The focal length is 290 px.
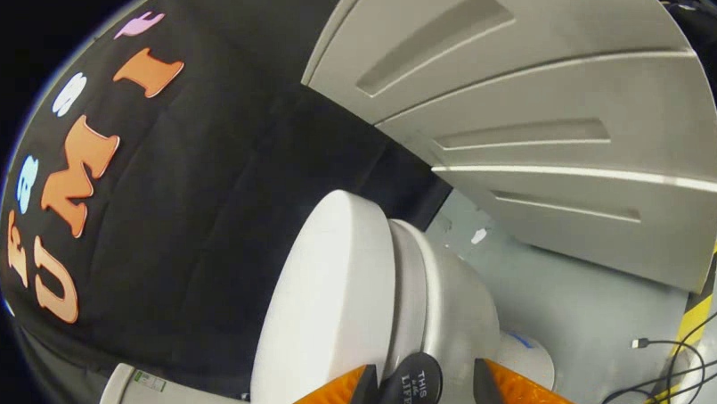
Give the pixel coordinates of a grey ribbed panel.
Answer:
(540, 99)

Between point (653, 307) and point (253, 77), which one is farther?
point (253, 77)

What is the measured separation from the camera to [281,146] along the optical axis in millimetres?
860

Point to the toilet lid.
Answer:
[325,295]

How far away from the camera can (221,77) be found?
75.9 cm

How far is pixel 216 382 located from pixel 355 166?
3.724ft

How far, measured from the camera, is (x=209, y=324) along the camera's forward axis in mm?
873

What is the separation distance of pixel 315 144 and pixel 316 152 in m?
0.029

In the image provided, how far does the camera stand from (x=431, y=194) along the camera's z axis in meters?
1.070

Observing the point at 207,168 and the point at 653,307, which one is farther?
the point at 207,168

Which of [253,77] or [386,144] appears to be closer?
[253,77]

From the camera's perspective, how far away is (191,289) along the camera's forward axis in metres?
0.836

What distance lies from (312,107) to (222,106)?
284 mm

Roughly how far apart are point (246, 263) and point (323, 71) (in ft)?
2.524

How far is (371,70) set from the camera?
266 mm

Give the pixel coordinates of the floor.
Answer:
(574, 304)

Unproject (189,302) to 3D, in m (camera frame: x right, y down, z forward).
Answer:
(-0.613, 0.351, 0.839)

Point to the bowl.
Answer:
(451, 304)

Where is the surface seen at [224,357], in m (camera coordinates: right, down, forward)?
(-0.568, 0.639, 0.905)

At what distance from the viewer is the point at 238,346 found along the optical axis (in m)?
0.920

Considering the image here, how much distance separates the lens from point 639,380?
0.184 m
